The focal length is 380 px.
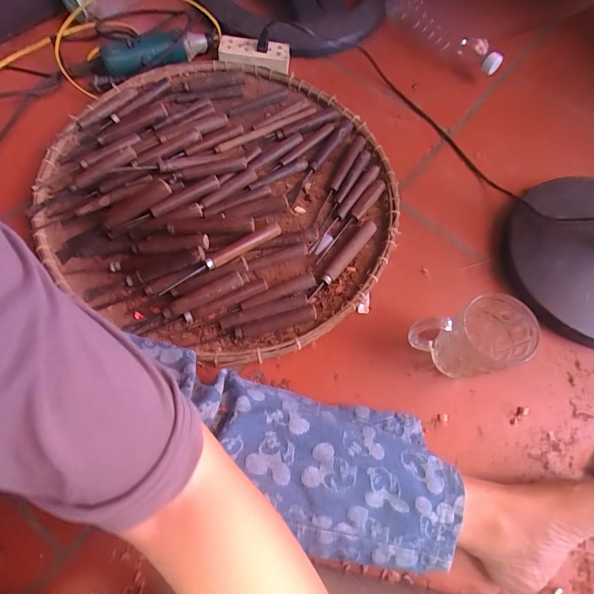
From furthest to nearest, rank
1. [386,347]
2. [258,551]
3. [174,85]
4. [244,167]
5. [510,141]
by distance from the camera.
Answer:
[510,141]
[174,85]
[244,167]
[386,347]
[258,551]

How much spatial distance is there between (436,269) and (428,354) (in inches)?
5.26

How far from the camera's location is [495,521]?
37.3cm

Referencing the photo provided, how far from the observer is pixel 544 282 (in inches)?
19.85

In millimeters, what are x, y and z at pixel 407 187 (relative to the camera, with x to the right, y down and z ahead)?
(174, -172, 596)

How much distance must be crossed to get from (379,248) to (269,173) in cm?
20.7

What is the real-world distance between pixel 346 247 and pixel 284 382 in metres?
0.21

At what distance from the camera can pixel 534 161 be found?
2.509 ft

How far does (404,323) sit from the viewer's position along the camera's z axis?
511 millimetres

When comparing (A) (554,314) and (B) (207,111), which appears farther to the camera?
(B) (207,111)

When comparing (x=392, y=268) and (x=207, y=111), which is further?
(x=207, y=111)

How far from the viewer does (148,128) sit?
1.949 ft

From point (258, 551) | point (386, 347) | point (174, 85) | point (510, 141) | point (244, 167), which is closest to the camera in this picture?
point (258, 551)

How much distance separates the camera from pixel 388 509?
14.42 inches

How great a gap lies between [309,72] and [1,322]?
0.66 meters

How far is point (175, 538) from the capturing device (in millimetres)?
208

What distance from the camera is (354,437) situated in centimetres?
38.6

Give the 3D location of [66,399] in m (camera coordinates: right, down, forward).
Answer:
(-0.102, 0.046, 0.168)

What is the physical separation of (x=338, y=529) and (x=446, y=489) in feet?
0.37

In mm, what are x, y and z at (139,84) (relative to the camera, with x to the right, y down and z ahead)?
(-255, -343, 611)

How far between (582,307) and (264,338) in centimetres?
42.2

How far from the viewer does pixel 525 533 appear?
1.196ft
